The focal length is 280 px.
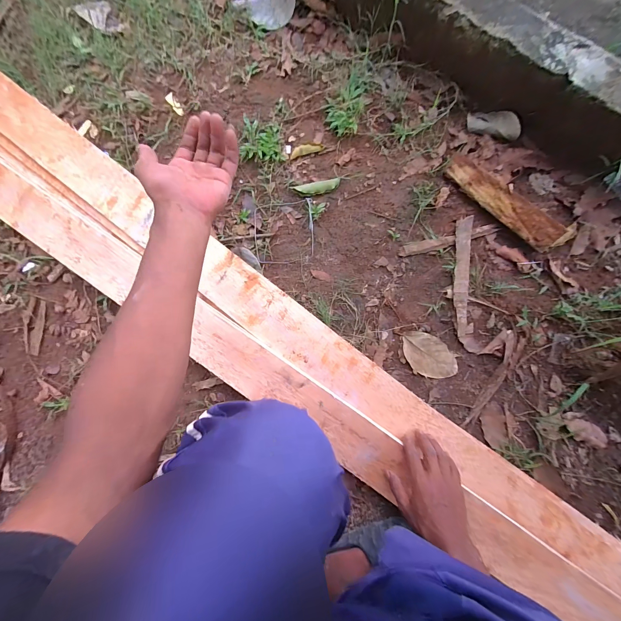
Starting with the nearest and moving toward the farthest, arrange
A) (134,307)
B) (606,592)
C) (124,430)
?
1. (124,430)
2. (134,307)
3. (606,592)

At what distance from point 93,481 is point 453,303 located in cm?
58.7

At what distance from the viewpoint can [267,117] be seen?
0.609 meters

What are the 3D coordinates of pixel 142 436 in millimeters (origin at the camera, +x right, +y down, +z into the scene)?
(-148, 111, 248)

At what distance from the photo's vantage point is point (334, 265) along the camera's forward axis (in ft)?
1.926

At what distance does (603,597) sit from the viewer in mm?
488

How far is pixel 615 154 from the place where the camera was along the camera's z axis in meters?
0.519

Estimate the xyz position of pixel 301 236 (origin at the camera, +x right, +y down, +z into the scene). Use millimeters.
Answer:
(-20, -156, 592)

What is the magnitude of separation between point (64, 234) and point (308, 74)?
611 mm

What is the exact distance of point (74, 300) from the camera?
1.942 ft

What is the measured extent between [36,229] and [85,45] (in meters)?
0.448

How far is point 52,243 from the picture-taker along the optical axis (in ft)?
1.865

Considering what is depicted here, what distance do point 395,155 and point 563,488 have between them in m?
0.727

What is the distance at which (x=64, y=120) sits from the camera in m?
0.610

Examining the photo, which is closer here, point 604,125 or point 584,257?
point 604,125

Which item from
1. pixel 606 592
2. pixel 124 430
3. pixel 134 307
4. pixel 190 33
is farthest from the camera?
pixel 190 33

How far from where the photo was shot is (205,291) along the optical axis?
0.547 metres

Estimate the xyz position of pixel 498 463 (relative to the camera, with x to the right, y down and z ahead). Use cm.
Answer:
(35.0, 28.5, 52.4)

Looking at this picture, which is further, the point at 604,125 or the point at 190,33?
the point at 190,33

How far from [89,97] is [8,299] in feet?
1.566

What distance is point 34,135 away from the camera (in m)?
0.594

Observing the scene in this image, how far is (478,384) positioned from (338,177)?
50.9cm
